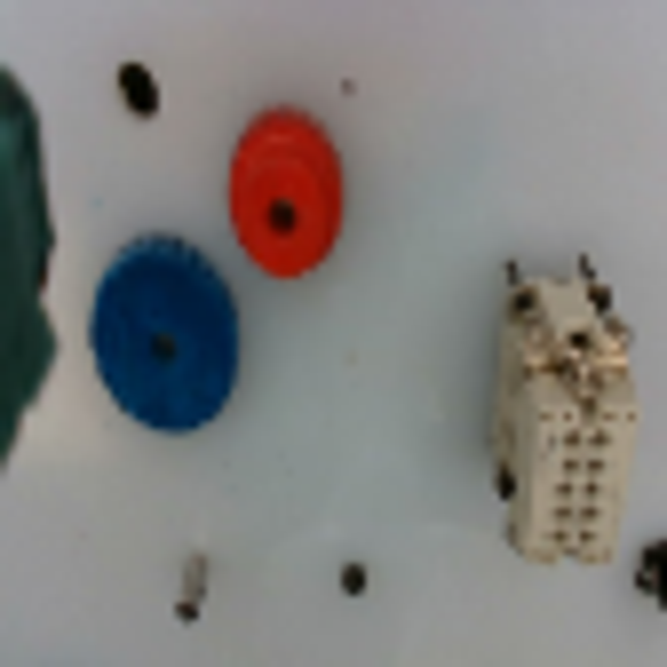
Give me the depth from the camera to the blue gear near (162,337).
Maybe 11.4 inches.

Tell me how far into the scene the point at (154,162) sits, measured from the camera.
Looks like 10.7 inches.

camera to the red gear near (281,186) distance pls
Close to 9.9 inches.

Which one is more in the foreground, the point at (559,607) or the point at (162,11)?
The point at (162,11) is closest.

